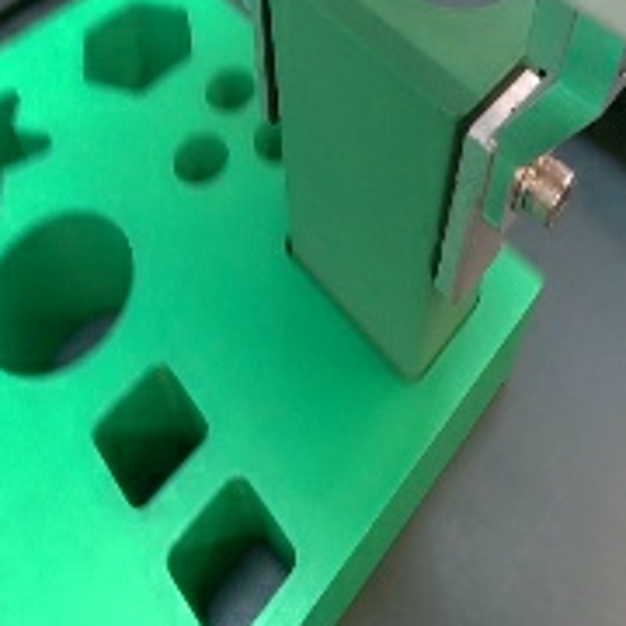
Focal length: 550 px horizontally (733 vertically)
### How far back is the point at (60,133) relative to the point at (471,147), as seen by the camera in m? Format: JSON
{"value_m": 0.119}

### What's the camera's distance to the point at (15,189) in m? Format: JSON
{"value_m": 0.213}

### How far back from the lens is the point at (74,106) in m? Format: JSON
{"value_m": 0.232}

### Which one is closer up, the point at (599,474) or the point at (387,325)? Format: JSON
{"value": "point at (387,325)"}

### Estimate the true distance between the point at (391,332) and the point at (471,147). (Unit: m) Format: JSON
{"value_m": 0.065}

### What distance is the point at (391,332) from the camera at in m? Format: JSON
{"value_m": 0.163}

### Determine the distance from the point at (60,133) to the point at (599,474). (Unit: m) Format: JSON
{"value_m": 0.238}

